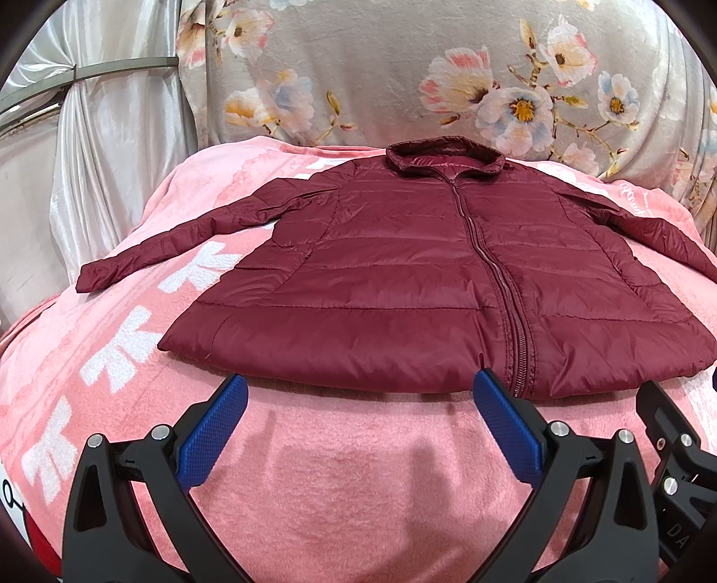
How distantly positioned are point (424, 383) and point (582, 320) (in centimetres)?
12.9

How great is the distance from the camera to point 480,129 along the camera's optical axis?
0.553 metres

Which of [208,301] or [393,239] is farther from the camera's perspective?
[393,239]

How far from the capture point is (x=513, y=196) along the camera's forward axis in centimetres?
36.1

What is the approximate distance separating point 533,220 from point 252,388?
368 mm

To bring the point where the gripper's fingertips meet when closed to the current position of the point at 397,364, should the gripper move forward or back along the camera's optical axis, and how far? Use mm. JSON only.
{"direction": "forward", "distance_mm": 22}

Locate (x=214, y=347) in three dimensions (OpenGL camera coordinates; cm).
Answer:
(-10.3, -4.1, -17.6)

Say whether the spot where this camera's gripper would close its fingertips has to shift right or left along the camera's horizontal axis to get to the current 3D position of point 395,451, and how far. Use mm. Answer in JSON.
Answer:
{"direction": "right", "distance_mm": 22}

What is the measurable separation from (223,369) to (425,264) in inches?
7.44

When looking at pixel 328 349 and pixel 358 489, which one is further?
pixel 328 349

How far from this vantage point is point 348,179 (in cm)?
48.0

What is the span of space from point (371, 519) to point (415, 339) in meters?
0.109

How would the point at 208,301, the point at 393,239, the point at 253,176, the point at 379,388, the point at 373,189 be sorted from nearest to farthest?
the point at 379,388 → the point at 208,301 → the point at 393,239 → the point at 373,189 → the point at 253,176

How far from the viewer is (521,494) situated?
0.339ft

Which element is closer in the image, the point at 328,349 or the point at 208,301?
the point at 328,349

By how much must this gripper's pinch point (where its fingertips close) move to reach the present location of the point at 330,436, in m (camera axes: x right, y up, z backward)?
(-0.017, -0.055, -0.022)

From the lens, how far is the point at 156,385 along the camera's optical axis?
17.9 cm

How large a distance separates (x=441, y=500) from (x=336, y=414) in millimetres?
85

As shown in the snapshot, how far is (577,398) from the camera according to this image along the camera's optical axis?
5.50 inches

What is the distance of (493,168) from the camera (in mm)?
405

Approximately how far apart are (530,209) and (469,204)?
9.3 cm

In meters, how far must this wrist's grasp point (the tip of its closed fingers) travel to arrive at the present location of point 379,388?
0.036

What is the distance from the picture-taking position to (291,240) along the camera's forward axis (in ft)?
1.034

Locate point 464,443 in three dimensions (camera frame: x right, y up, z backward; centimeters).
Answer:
(6.3, -9.2, -13.8)

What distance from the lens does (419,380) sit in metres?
0.149

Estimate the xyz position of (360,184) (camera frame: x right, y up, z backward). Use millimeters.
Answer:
(4, 182, -452)

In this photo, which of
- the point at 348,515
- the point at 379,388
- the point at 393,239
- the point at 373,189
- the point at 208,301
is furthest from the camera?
the point at 373,189
